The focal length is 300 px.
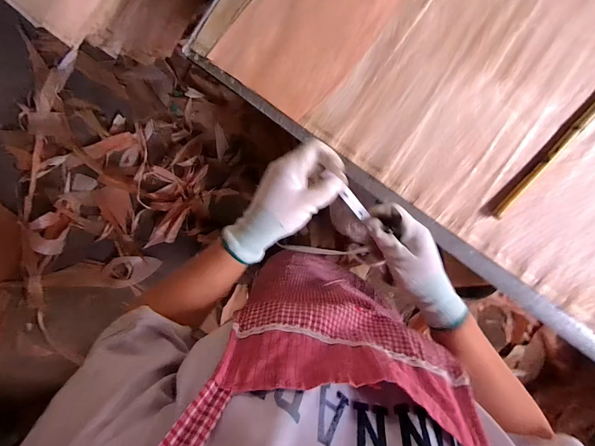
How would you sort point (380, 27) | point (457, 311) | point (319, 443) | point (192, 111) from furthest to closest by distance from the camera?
point (192, 111) → point (380, 27) → point (457, 311) → point (319, 443)

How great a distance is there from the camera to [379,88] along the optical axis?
1.759 ft

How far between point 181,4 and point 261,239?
119.4cm

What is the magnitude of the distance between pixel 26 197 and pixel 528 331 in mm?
2451

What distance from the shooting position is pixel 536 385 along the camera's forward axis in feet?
4.30

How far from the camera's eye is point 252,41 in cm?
54.6

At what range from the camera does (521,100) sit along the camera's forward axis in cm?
52.3

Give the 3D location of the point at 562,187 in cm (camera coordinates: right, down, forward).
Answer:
(46.6, -6.2, 53.1)

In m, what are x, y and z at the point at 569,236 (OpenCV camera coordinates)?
(0.482, 0.025, 0.535)

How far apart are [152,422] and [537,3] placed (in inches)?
30.89

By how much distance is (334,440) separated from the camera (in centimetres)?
22.1

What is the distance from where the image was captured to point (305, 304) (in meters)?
0.34

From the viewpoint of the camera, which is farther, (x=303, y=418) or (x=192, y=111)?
(x=192, y=111)

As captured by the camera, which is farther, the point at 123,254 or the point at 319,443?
the point at 123,254

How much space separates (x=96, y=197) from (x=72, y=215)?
15.3cm

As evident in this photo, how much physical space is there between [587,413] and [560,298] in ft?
3.81

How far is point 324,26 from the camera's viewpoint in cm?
52.7

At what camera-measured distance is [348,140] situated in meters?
0.55

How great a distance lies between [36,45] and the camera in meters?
1.50

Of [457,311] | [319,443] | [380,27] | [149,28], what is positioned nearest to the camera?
[319,443]

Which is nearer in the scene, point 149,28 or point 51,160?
point 149,28

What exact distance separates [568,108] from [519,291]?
32.6 cm

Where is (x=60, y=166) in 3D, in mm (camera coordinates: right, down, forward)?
(-1220, -293, 1555)
